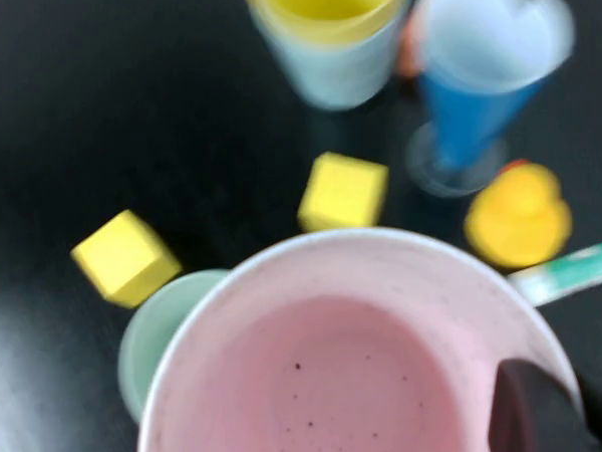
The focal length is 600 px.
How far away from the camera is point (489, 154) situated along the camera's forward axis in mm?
384

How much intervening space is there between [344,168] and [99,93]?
19.0 cm

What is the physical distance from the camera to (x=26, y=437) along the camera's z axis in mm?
359

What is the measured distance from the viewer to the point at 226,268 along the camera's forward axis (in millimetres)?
380

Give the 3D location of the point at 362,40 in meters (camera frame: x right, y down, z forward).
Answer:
(0.033, -0.099, 0.326)

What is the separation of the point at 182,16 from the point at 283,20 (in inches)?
5.86

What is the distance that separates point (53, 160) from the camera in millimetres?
415

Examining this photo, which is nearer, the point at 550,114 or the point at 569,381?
the point at 569,381

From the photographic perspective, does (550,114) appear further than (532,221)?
Yes

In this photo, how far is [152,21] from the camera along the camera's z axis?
1.442 ft

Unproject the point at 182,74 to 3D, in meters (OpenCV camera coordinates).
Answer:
(-0.083, -0.105, 0.425)

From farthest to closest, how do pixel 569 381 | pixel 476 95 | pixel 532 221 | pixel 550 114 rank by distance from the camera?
pixel 550 114 > pixel 532 221 > pixel 476 95 > pixel 569 381

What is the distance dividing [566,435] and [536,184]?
275 mm

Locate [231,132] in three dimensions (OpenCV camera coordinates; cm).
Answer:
(-4.7, -6.3, 40.8)

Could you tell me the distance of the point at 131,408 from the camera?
35.5 centimetres

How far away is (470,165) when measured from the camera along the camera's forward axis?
0.36 m

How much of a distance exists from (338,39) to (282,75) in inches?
4.05

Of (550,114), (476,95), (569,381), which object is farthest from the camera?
(550,114)

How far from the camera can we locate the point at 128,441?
0.35 m

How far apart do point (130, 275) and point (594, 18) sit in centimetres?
34.1

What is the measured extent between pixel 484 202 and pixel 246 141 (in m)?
0.16

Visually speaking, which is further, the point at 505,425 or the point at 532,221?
the point at 532,221

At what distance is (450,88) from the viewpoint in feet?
0.87
